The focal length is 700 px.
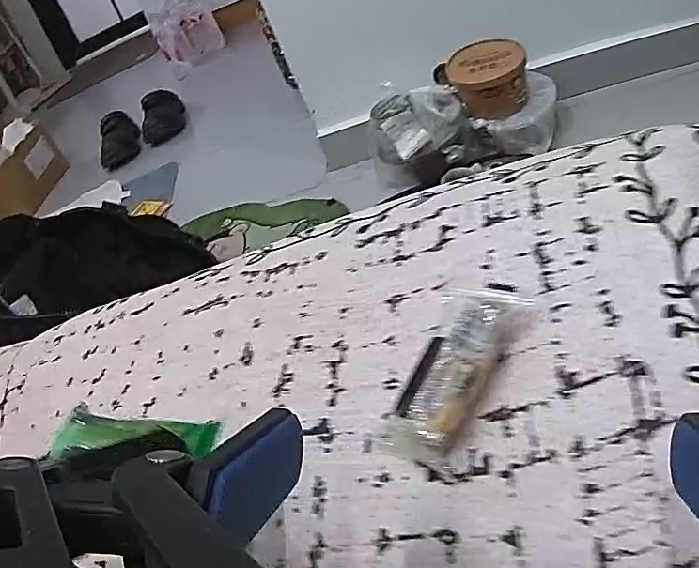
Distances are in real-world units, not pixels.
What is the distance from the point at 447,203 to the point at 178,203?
1306 millimetres

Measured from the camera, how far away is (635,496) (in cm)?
17.1

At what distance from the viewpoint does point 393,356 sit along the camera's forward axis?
25.2 cm

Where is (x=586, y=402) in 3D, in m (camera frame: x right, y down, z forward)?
(0.070, 0.036, 0.199)

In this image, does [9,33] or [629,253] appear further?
[9,33]

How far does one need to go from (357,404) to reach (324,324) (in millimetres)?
47

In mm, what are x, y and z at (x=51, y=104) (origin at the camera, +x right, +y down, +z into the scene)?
(-1280, -720, 2706)

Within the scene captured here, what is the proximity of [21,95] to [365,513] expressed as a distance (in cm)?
321.2

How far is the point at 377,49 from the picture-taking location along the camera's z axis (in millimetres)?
1218

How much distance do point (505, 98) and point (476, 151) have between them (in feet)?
0.325

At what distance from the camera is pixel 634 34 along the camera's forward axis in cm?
113.8

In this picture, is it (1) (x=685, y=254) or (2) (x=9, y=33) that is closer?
(1) (x=685, y=254)

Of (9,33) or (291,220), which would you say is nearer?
(291,220)

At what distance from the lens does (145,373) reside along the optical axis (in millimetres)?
316

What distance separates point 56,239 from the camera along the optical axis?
110.6cm

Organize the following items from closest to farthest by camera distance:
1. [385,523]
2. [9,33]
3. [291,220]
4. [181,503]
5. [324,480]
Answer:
[181,503] → [385,523] → [324,480] → [291,220] → [9,33]

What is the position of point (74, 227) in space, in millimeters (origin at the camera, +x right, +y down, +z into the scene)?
(-469, -89, 1124)

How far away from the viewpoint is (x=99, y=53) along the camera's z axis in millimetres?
2959

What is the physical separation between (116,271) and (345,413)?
92.1 cm

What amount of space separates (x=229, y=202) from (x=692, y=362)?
130.8cm

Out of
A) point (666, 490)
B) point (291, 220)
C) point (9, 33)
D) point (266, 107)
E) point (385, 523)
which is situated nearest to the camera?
point (666, 490)

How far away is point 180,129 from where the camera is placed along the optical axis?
5.963 feet

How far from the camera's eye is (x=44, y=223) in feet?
3.753
